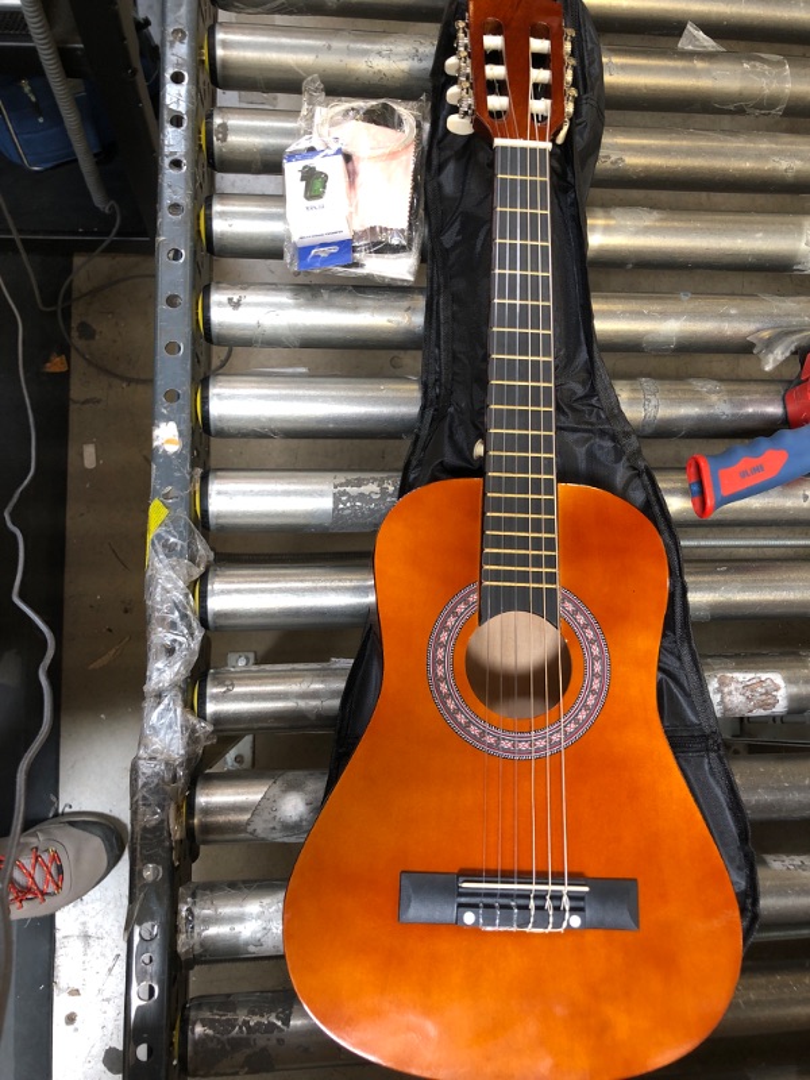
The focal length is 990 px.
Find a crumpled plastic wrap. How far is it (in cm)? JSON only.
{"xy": [165, 702], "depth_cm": 79.3}
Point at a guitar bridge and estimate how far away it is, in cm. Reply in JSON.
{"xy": [519, 901], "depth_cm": 66.7}
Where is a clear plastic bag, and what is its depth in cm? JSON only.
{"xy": [357, 185], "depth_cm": 83.2}
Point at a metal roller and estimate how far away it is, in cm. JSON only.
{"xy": [402, 411], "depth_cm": 87.2}
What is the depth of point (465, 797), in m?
0.694
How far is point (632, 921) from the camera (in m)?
0.667
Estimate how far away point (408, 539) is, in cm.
74.0
